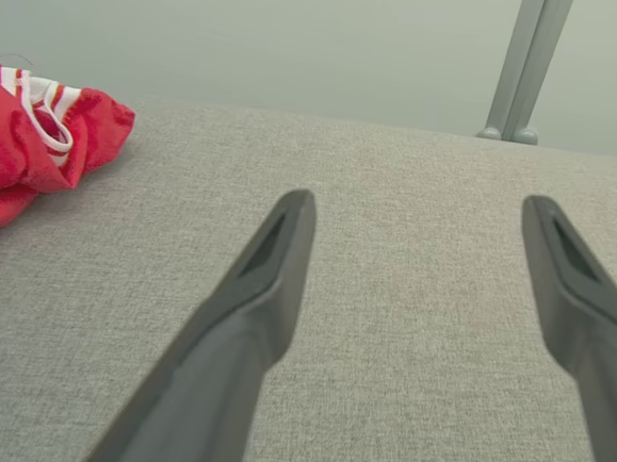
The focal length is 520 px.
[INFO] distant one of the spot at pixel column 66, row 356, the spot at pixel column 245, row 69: the spot at pixel column 245, row 69
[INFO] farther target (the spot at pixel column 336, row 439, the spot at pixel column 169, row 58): the spot at pixel column 169, row 58
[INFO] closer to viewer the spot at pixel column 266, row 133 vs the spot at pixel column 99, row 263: the spot at pixel column 99, row 263
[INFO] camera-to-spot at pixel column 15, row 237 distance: 274 mm
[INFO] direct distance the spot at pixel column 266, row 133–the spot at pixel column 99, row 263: 163 mm
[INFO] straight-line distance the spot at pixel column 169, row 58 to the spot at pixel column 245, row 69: 82 mm
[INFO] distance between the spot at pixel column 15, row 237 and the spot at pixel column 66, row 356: 80 mm
